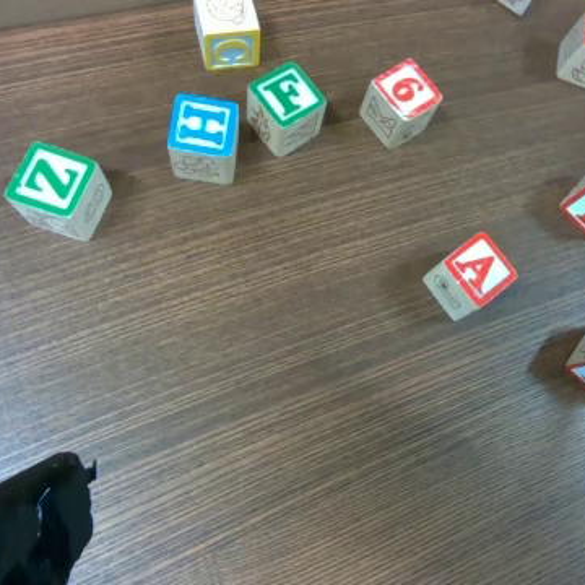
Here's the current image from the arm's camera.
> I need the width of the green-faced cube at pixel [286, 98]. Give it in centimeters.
3.9 centimeters
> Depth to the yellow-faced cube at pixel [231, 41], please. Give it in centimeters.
27.0 centimeters
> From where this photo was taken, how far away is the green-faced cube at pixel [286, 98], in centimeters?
25.8 centimeters
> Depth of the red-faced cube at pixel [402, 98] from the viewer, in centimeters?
27.2 centimeters
